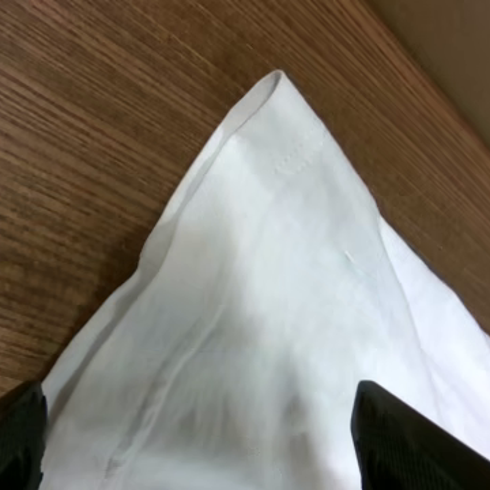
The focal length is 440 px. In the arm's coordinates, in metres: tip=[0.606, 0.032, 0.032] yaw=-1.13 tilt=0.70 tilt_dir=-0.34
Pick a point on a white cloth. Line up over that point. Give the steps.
White cloth: at (279, 304)
Spot straight below the gripper: (133, 364)
Gap right in the image: about 0.053 m
Gap up in the image: about 0.015 m
Image right, in the arm's axes = (cos(yaw), sin(yaw)) = (cos(-1.13), sin(-1.13)) = (0.427, -0.904)
Image up, in the arm's axes = (-sin(yaw), cos(yaw)) = (0.904, 0.427)
Move = gap right * image right + gap up * image up = 0.053 * (0.427, -0.904) + 0.015 * (0.904, 0.427) = (0.036, -0.042) m
New position = tip + move = (0.606, 0.032) + (0.036, -0.042) = (0.642, -0.010) m
Length of the move = sqrt(0.036^2 + (-0.042)^2) = 0.055 m
Lined up before moving (within 0.02 m)? 0.055 >= 0.02, so no
